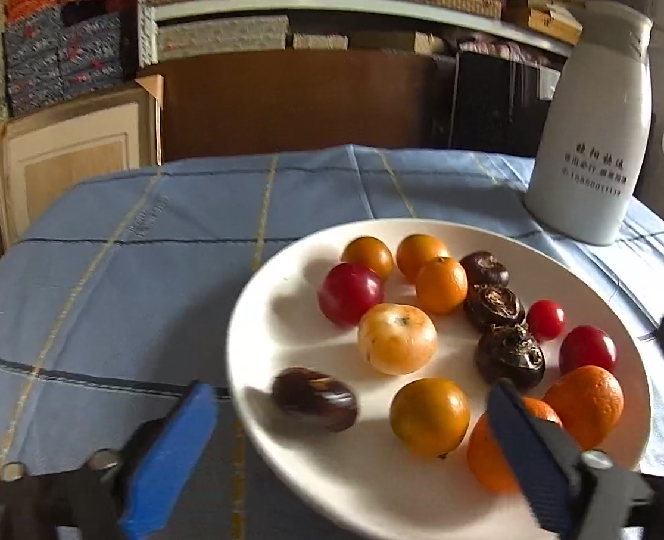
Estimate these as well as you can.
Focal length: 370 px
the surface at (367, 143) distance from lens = 42.1 inches.
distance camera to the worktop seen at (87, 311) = 9.4 inches.
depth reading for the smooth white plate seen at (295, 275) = 9.6 inches.
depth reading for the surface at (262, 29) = 35.3 inches.
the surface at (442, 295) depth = 8.9 inches.
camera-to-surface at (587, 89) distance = 11.6 inches.
